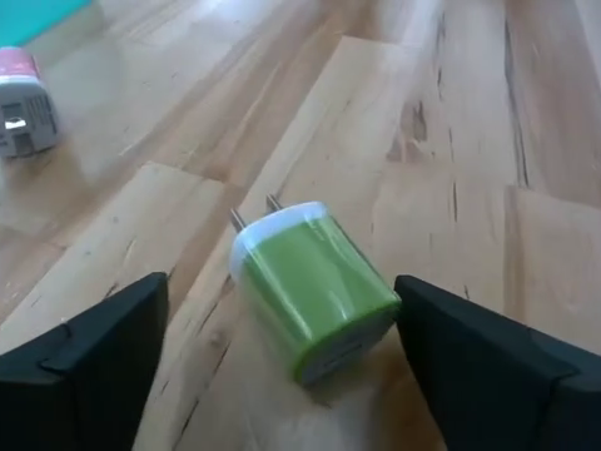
With the pink-topped charger as the reference, the green-and-white charger plug lies to the right in the picture.
The answer for where the green-and-white charger plug is vertically in the image relative to the pink-topped charger is down.
Along the camera's depth axis, the green-and-white charger plug relative to the pink-topped charger is closer.
